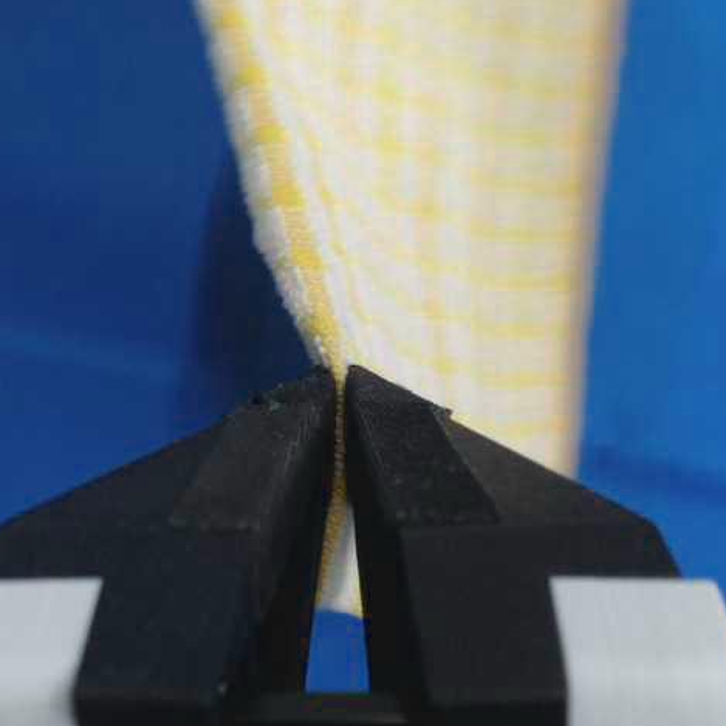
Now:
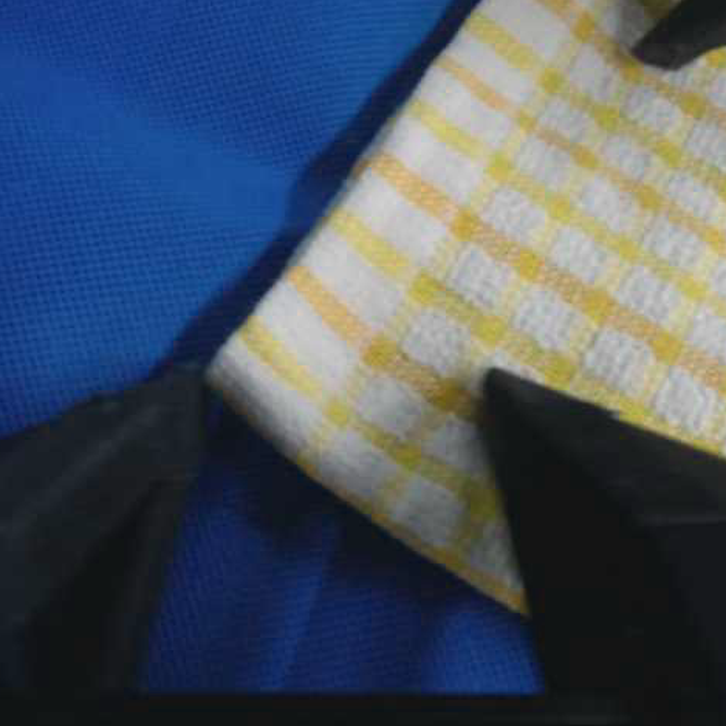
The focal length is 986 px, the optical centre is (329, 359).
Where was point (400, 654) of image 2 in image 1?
out of view
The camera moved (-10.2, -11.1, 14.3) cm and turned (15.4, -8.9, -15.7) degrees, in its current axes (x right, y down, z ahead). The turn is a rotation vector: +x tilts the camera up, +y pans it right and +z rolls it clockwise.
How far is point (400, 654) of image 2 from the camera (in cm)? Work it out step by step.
In image 1: out of view, so can't triangulate
Depth ≈ 14.8 cm
